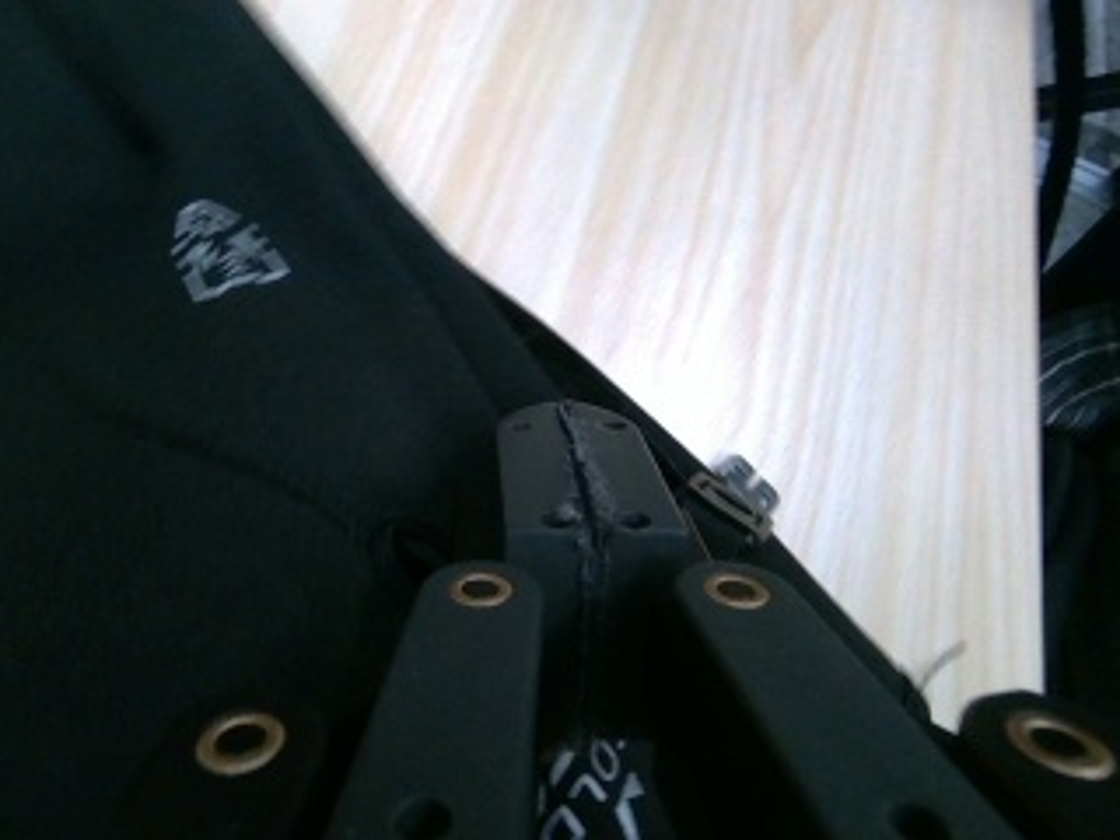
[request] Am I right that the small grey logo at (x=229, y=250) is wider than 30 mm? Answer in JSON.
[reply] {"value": false}
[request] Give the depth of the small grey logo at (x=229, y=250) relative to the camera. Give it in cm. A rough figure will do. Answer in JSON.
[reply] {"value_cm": 11}
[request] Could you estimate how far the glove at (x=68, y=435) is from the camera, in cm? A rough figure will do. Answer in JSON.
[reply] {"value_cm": 9}
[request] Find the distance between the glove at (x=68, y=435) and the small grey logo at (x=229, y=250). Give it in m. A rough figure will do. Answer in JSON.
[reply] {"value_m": 0.04}
